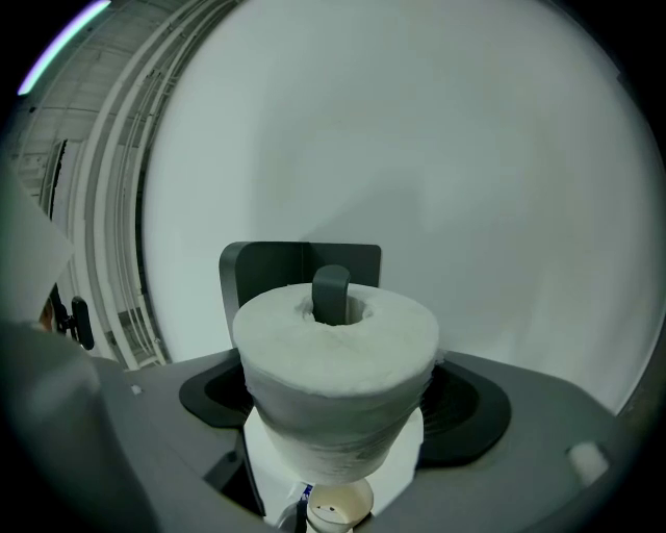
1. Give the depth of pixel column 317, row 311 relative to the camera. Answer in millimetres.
94 millimetres from the camera.
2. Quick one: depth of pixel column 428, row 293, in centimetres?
The depth is 11.9 centimetres.
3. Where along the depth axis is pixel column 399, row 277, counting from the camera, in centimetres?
Pixel column 399, row 277 sits about 12.3 centimetres away.
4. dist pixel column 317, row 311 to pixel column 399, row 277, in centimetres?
About 7.2 centimetres.
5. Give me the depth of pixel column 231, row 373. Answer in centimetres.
Approximately 6.2 centimetres.
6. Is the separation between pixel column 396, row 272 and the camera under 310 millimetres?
Yes.
